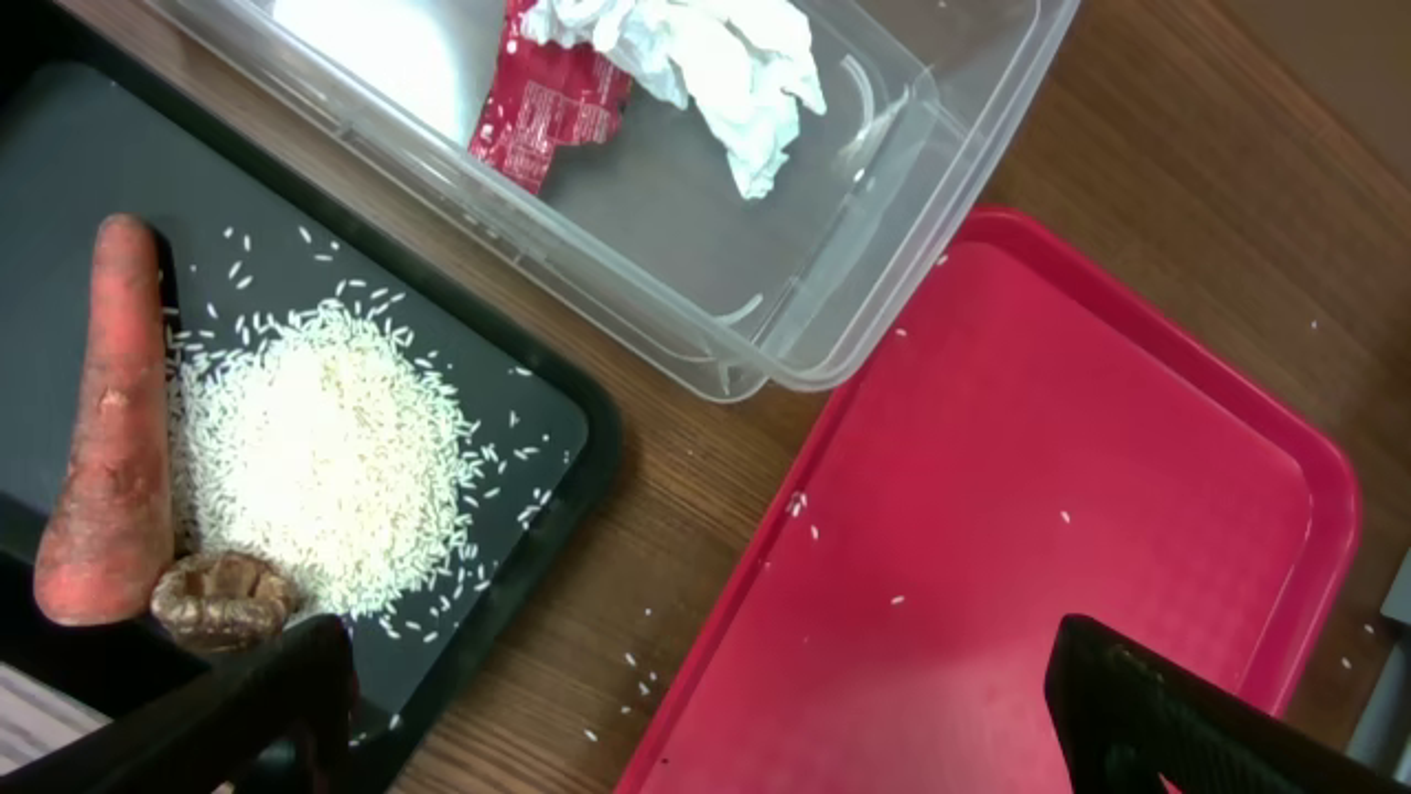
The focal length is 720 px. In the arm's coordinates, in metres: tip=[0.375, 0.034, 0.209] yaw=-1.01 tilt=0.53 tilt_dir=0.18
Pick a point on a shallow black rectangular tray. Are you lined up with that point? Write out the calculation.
Shallow black rectangular tray: pixel (552, 420)
Where the gripper would land: (597, 493)
Gap right in the picture: about -0.019 m
Gap up in the picture: about 0.031 m
Picture right, in the arm's axes = (cos(yaw), sin(yaw)) = (cos(-1.01), sin(-1.01)) = (0.532, -0.847)
Picture up, in the arm's axes = (-sin(yaw), cos(yaw)) = (0.847, 0.532)
Move = gap right * picture right + gap up * picture up = -0.019 * (0.532, -0.847) + 0.031 * (0.847, 0.532) = (0.016, 0.033) m
New position = tip + move = (0.375, 0.034) + (0.016, 0.033) = (0.391, 0.067) m
Distance to move = sqrt(0.016^2 + 0.033^2) = 0.037 m
Lined up (within 0.02 m)? 0.037 >= 0.02, so no
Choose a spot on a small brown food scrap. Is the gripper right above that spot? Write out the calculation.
Small brown food scrap: pixel (221, 596)
Where the gripper would land: (597, 493)
Gap right in the picture: about -0.134 m
Gap up in the picture: about -0.035 m
Picture right, in the arm's axes = (cos(yaw), sin(yaw)) = (cos(-1.01), sin(-1.01)) = (0.532, -0.847)
Picture up, in the arm's axes = (-sin(yaw), cos(yaw)) = (0.847, 0.532)
Move = gap right * picture right + gap up * picture up = -0.134 * (0.532, -0.847) + (-0.035) * (0.847, 0.532) = (-0.101, 0.095) m
New position = tip + move = (0.375, 0.034) + (-0.101, 0.095) = (0.274, 0.129) m
Distance to move = sqrt((-0.101)^2 + 0.095^2) = 0.139 m
Lined up (within 0.02 m)? 0.139 >= 0.02, so no
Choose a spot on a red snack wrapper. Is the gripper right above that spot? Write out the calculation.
Red snack wrapper: pixel (547, 100)
Where the gripper would land: (597, 493)
Gap right in the picture: about -0.024 m
Gap up in the picture: about 0.158 m
Picture right, in the arm's axes = (cos(yaw), sin(yaw)) = (cos(-1.01), sin(-1.01)) = (0.532, -0.847)
Picture up, in the arm's axes = (-sin(yaw), cos(yaw)) = (0.847, 0.532)
Move = gap right * picture right + gap up * picture up = -0.024 * (0.532, -0.847) + 0.158 * (0.847, 0.532) = (0.121, 0.104) m
New position = tip + move = (0.375, 0.034) + (0.121, 0.104) = (0.496, 0.138) m
Distance to move = sqrt(0.121^2 + 0.104^2) = 0.160 m
Lined up (within 0.02 m)? 0.160 >= 0.02, so no
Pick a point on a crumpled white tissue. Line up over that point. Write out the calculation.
Crumpled white tissue: pixel (706, 54)
Where the gripper would land: (597, 493)
Gap right in the picture: about 0.039 m
Gap up in the picture: about 0.180 m
Picture right, in the arm's axes = (cos(yaw), sin(yaw)) = (cos(-1.01), sin(-1.01)) = (0.532, -0.847)
Picture up, in the arm's axes = (-sin(yaw), cos(yaw)) = (0.847, 0.532)
Move = gap right * picture right + gap up * picture up = 0.039 * (0.532, -0.847) + 0.180 * (0.847, 0.532) = (0.173, 0.063) m
New position = tip + move = (0.375, 0.034) + (0.173, 0.063) = (0.548, 0.097) m
Distance to move = sqrt(0.173^2 + 0.063^2) = 0.184 m
Already lined up (within 0.02 m)? 0.184 >= 0.02, so no
